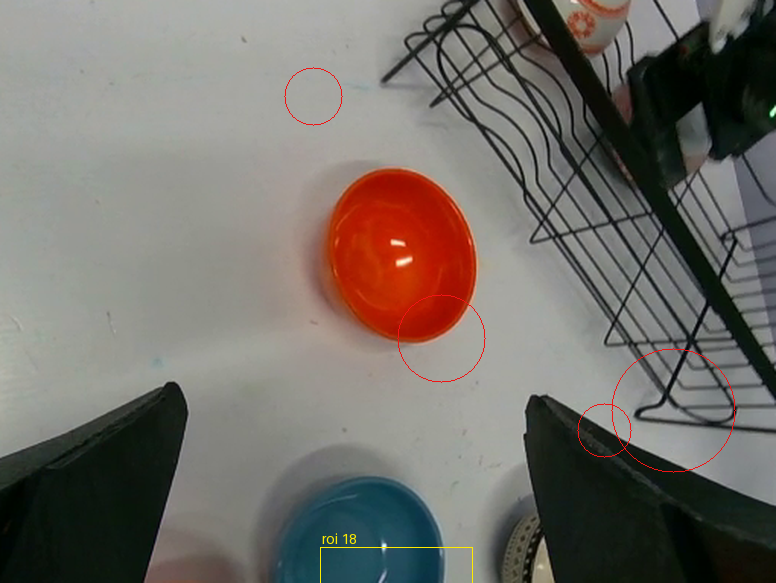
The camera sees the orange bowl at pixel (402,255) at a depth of 41.1 centimetres.
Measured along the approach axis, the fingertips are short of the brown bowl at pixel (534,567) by 5.6 centimetres.
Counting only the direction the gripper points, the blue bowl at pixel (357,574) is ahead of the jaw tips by 4.5 centimetres.
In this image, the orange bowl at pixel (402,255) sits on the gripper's right.
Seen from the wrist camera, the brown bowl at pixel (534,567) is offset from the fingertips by 11.3 centimetres to the right.
